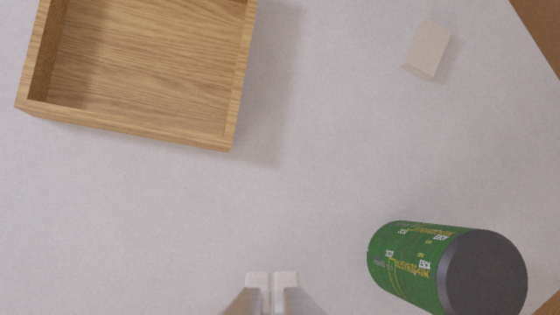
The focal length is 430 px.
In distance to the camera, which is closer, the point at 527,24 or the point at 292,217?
the point at 292,217

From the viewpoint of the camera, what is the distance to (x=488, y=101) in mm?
425

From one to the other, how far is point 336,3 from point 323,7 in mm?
14

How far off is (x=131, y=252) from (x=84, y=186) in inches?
2.56

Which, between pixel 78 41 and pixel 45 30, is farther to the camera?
pixel 78 41

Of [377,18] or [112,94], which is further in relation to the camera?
[377,18]

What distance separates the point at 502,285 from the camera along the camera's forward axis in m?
0.275

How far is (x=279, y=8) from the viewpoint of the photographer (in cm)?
39.2

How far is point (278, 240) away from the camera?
0.373m

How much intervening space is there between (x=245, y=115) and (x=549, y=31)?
508 mm

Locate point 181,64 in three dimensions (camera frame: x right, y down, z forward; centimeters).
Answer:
(-8.4, -7.9, 36.8)

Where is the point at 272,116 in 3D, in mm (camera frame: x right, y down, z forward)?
(-7, -36, 382)

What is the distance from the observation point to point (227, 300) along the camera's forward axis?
36.1cm

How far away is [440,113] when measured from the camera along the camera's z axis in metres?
0.413

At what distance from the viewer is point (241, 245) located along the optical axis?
36.7 centimetres

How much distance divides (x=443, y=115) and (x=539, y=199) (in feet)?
0.423

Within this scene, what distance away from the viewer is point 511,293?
0.276 meters
